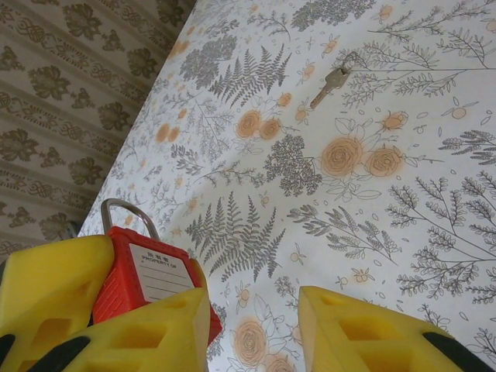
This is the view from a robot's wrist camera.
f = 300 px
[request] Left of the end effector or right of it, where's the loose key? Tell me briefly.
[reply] Easy: right.
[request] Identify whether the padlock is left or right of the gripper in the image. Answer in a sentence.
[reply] I'd say left.
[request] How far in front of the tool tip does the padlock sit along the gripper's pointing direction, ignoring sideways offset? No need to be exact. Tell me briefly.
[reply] 9 mm forward.
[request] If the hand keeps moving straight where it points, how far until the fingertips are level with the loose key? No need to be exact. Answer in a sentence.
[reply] I'd say 271 mm.
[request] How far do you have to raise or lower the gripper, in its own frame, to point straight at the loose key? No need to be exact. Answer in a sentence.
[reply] I'd say 40 mm up.
